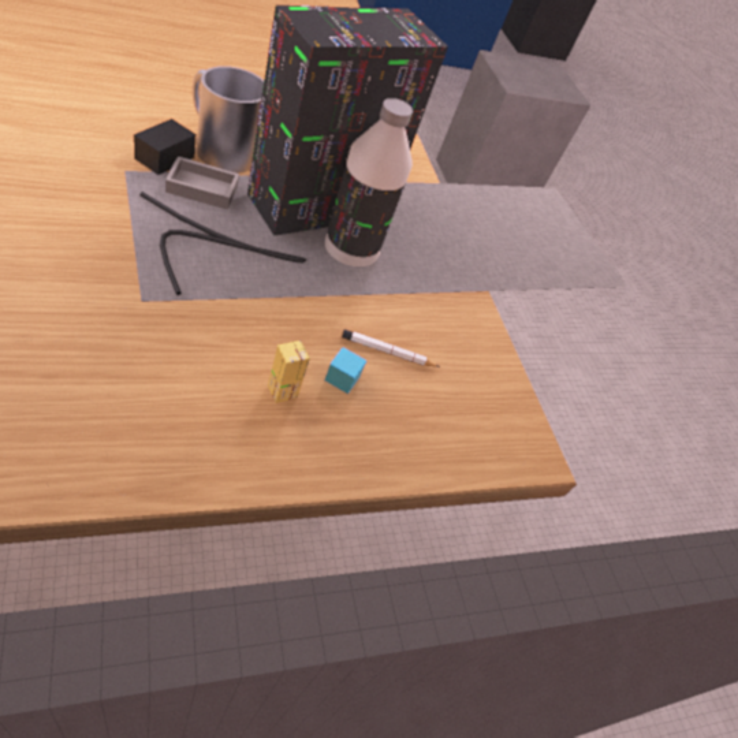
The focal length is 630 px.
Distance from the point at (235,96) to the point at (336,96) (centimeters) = 23
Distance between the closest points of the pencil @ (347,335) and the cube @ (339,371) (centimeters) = 3
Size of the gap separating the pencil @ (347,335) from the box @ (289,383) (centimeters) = 8
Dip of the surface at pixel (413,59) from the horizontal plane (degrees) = 90
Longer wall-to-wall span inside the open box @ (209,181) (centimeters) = 7
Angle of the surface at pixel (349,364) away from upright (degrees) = 89
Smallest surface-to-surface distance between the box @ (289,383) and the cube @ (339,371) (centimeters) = 3
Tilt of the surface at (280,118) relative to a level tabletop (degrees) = 90
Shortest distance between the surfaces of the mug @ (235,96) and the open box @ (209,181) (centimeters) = 2
